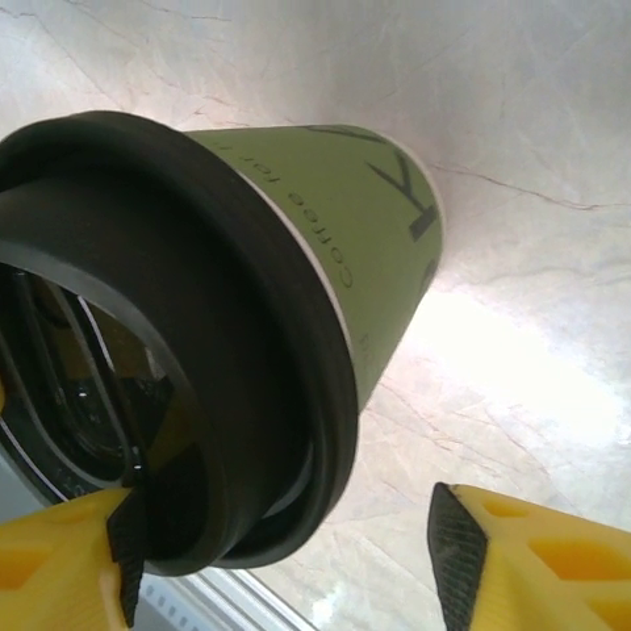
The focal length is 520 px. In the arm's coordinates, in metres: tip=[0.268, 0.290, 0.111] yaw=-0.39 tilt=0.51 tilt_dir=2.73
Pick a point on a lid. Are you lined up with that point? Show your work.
Lid: at (195, 329)
Going straight down, the gripper lands at: (288, 512)
Gap right in the picture ≈ -0.005 m
Gap up in the picture ≈ 0.042 m
Picture right, in the arm's axes = (cos(yaw), sin(yaw)) = (cos(-0.39), sin(-0.39)) = (0.925, -0.380)
Picture up, in the arm's axes = (-sin(yaw), cos(yaw)) = (0.380, 0.925)
Move = gap right * picture right + gap up * picture up = -0.005 * (0.925, -0.380) + 0.042 * (0.380, 0.925) = (0.011, 0.041) m
Target = tip + move = (0.268, 0.290) + (0.011, 0.041) = (0.279, 0.331) m
Distance to move = sqrt(0.011^2 + 0.041^2) = 0.042 m
Lined up (within 0.02 m)? 0.042 >= 0.02, so no
